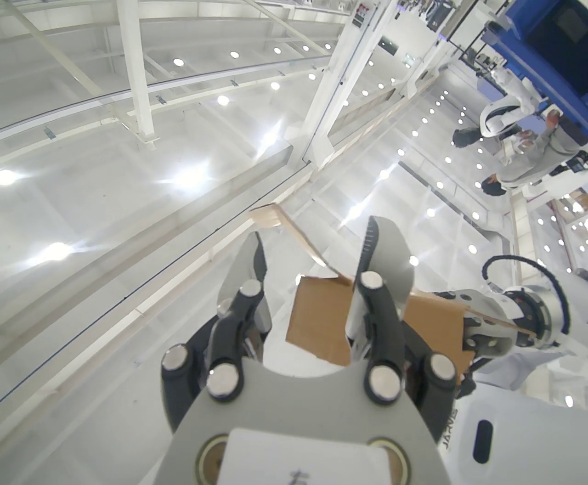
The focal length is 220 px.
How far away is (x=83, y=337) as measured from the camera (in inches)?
100.53

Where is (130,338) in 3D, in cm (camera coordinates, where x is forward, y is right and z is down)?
(309.5, -259.6, 163.0)

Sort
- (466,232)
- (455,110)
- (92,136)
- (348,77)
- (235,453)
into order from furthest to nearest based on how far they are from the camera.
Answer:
(455,110)
(466,232)
(348,77)
(92,136)
(235,453)

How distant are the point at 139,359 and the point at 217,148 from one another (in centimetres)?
396.0

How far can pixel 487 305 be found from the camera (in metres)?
0.235

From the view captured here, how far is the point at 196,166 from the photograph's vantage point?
13.613 feet

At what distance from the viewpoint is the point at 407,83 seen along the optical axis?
6.629 m

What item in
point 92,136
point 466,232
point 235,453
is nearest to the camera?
point 235,453

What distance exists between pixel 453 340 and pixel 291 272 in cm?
419.9

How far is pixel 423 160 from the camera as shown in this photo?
6285 mm

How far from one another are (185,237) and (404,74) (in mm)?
7611

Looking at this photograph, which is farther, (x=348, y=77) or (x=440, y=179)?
(x=440, y=179)

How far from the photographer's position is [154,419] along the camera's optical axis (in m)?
2.782

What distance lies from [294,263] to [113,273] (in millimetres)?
3075

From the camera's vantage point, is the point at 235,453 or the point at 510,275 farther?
the point at 510,275

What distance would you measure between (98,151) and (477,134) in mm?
5338

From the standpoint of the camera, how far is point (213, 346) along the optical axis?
0.068 m

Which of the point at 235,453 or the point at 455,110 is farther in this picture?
the point at 455,110

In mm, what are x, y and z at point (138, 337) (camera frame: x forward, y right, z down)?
(3168, -2513, 1645)

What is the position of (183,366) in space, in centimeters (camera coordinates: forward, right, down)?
(6.4, -3.7, 4.2)

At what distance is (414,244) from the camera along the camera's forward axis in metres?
5.070

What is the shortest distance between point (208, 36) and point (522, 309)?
255.18 inches

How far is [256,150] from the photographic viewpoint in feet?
15.832
